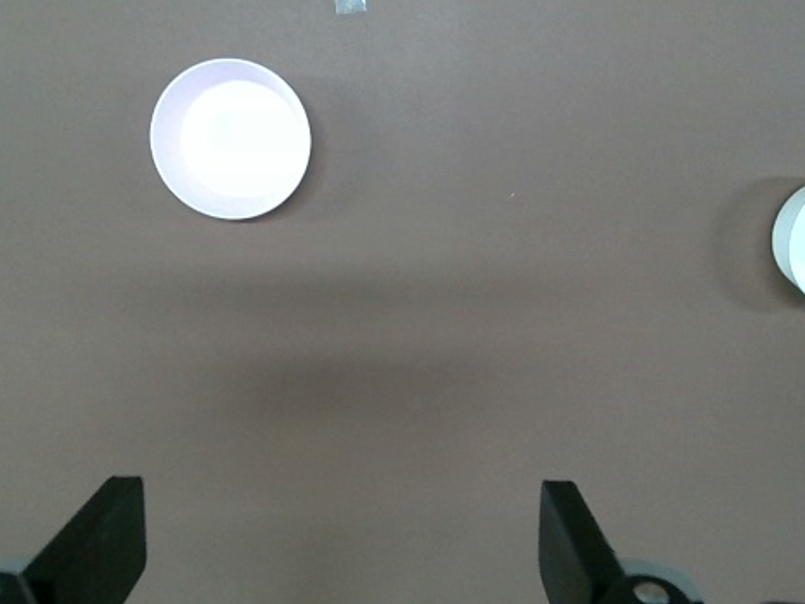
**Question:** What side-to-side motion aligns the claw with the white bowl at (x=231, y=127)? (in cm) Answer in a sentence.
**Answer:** Measured sideways from the fingers, the position of the white bowl at (x=231, y=127) is 11.7 cm to the left.

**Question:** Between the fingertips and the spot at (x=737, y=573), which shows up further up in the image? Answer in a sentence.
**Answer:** In the image, the fingertips appear further up.

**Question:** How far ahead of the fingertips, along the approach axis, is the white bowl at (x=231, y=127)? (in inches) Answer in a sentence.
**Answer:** To be level with the white bowl at (x=231, y=127), the gripper must still advance 15.3 in.

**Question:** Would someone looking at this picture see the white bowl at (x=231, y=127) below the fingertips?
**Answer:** No.

